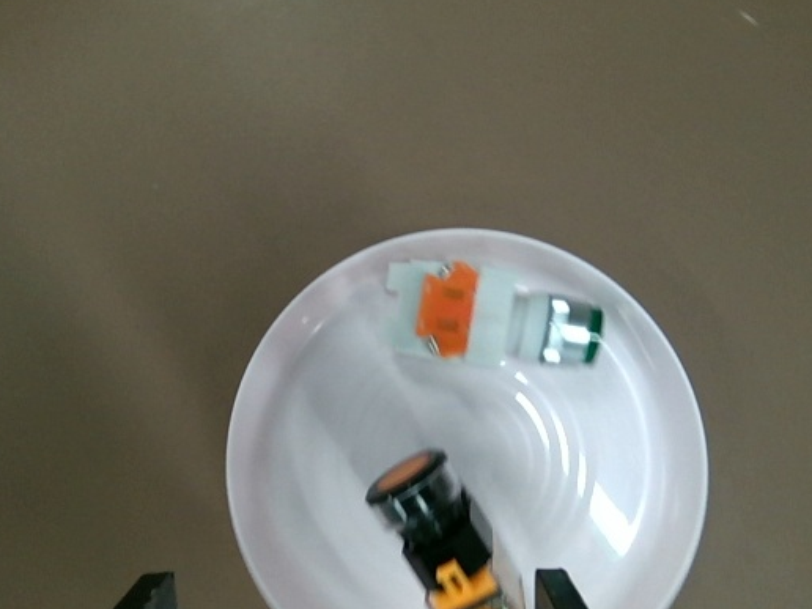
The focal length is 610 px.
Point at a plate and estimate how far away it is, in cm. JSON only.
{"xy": [583, 458], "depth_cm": 24.5}
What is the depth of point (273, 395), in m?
0.25
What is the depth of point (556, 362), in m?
0.23
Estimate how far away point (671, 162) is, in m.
0.25
